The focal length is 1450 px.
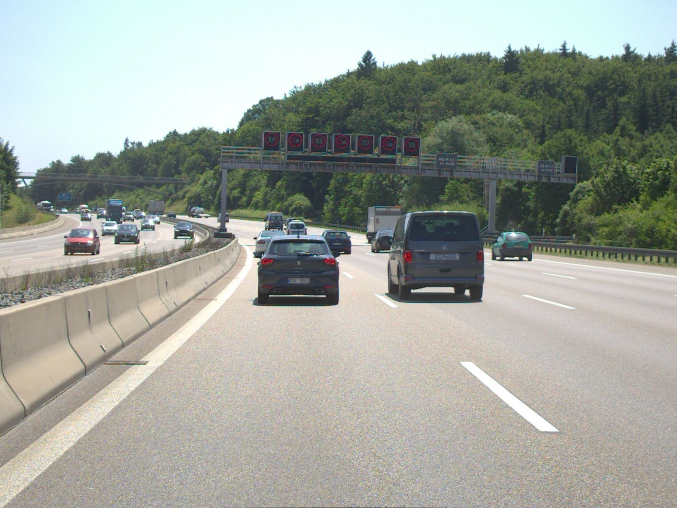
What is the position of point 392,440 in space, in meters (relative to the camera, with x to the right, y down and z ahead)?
(0.39, 1.34, 10.48)

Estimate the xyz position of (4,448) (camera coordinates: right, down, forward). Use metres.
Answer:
(-2.29, 1.33, 9.96)

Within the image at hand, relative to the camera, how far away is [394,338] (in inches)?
791

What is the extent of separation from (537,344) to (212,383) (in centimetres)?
637

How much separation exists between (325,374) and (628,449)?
5716 millimetres

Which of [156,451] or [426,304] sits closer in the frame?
[156,451]

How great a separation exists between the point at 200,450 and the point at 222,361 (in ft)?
21.6

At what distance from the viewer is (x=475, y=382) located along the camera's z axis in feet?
48.0

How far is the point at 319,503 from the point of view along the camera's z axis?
8.08 meters

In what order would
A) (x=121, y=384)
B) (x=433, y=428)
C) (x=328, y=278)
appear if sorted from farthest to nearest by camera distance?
(x=328, y=278), (x=121, y=384), (x=433, y=428)

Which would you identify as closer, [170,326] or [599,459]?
[599,459]

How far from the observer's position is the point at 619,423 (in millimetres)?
11540

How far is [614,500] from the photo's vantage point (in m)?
8.23

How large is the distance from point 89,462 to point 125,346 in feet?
27.1

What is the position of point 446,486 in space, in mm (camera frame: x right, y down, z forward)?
(648, 1382, 8699)

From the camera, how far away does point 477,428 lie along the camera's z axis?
36.9 feet

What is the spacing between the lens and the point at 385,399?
43.0ft

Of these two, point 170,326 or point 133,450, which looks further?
point 170,326

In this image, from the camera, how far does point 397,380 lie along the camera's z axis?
48.4ft

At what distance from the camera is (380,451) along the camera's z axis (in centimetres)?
1008

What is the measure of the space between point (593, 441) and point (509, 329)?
39.1 ft

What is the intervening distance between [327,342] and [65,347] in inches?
242

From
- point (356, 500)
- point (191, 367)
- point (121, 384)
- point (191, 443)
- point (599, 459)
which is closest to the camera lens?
point (356, 500)
